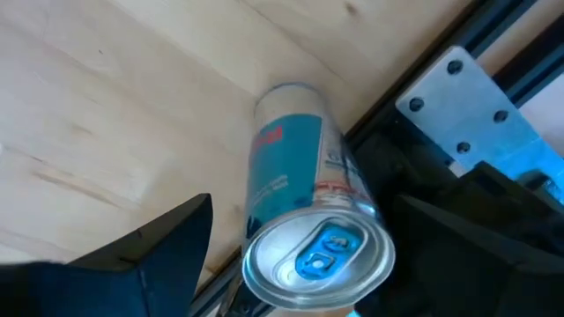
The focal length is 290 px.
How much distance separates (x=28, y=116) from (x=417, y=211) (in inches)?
10.47

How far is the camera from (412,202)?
0.100 m

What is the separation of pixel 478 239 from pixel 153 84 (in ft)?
0.658

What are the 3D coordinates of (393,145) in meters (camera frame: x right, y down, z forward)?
(0.069, -0.008, 0.171)

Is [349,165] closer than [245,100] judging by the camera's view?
Yes

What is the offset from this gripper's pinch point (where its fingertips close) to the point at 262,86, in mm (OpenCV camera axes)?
(-23, -68, 88)

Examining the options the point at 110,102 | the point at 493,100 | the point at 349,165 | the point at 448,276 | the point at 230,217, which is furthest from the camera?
the point at 230,217

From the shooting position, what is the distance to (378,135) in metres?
0.189

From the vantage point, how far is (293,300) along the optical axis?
102 mm

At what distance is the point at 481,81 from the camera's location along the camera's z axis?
17.5cm

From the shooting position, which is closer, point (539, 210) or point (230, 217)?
point (539, 210)

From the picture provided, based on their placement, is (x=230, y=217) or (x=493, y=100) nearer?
(x=493, y=100)

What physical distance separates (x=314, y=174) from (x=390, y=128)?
0.111 meters

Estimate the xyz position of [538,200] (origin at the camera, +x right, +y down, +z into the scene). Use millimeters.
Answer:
(84, 14, 91)

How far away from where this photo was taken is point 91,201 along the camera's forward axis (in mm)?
251

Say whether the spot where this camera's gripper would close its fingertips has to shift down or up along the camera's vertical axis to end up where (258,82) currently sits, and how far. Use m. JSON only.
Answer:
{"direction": "up", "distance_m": 0.071}

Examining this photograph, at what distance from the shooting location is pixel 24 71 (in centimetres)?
19.4

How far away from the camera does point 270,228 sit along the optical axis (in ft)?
0.285

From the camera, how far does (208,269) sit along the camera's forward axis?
0.294 metres

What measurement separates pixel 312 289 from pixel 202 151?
0.153 metres

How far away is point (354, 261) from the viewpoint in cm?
9.4

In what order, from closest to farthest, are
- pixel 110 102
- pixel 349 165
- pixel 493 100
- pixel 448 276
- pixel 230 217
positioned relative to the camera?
pixel 448 276 < pixel 349 165 < pixel 493 100 < pixel 110 102 < pixel 230 217

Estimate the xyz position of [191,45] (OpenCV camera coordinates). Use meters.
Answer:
(-0.057, -0.074, 0.184)

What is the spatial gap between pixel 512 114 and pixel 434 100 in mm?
56

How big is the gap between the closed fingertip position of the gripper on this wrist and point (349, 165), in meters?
0.023

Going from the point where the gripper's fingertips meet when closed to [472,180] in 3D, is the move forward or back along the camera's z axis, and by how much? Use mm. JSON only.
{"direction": "forward", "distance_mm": 27}

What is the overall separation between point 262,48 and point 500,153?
185 mm
